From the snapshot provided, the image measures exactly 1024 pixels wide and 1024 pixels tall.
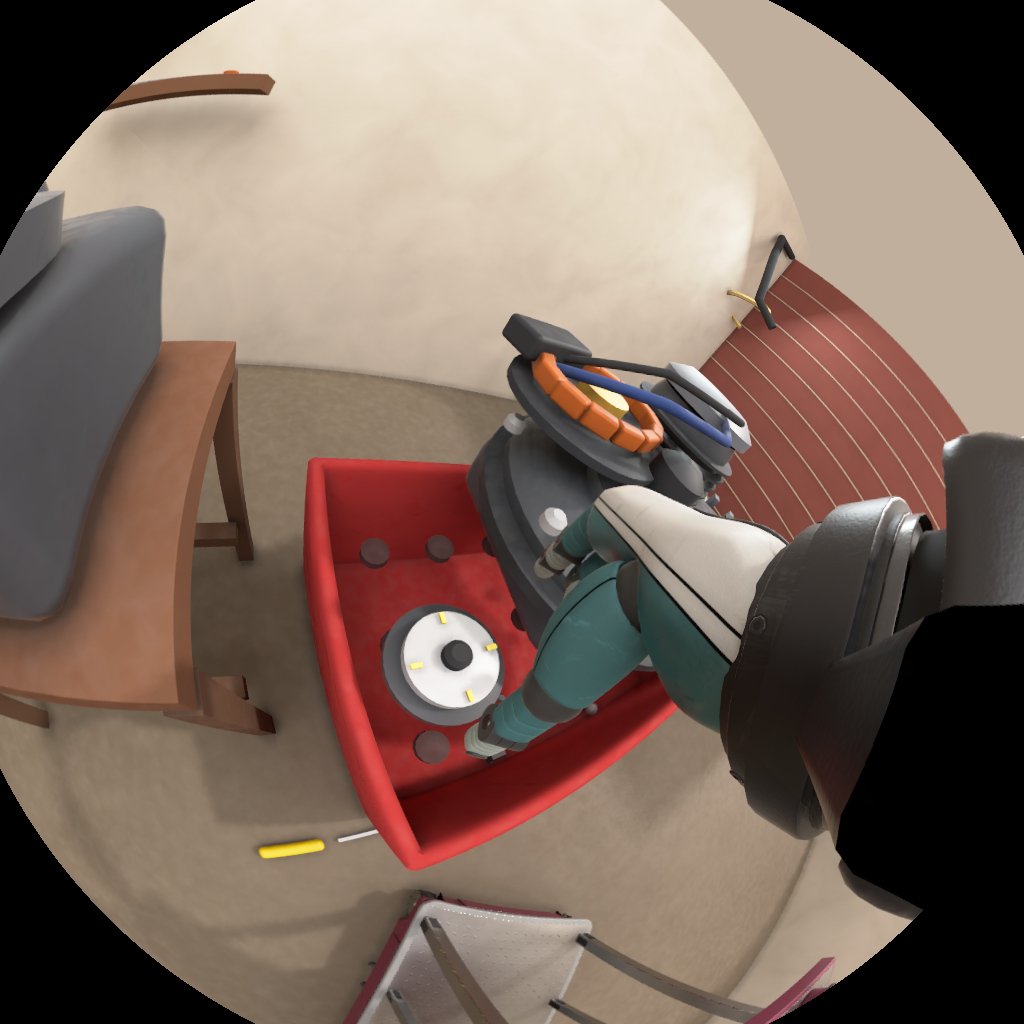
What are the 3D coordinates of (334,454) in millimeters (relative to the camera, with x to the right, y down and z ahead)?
(-715, -232, 1253)

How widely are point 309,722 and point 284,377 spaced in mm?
1495

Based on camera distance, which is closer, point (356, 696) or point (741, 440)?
point (356, 696)

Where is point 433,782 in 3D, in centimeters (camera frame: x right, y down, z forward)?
(-21.0, 72.2, 70.8)

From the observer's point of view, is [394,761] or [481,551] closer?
[394,761]

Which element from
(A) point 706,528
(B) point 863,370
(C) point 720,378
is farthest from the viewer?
(C) point 720,378

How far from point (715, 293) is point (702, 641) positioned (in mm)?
2917

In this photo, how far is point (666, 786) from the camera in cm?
102.1

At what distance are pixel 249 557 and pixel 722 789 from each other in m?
2.259

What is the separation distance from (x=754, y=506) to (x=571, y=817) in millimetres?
2574

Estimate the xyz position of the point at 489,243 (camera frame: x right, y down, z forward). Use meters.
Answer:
(-0.106, -1.266, 1.284)

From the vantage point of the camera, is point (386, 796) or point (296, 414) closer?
point (386, 796)

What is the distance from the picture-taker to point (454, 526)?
41.26 inches

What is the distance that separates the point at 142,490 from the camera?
0.724 feet

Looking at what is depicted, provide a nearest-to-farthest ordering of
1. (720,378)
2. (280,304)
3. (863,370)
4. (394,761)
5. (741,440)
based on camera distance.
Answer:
1. (741,440)
2. (394,761)
3. (280,304)
4. (863,370)
5. (720,378)

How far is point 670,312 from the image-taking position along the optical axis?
1995mm

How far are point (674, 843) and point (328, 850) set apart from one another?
1302 millimetres

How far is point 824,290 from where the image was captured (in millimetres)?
1552

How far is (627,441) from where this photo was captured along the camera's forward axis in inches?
19.81

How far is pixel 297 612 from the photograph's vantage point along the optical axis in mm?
846

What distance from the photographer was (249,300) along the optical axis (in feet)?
3.328

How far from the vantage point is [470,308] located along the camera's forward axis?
1.570 meters

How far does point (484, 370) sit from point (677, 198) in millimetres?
1620
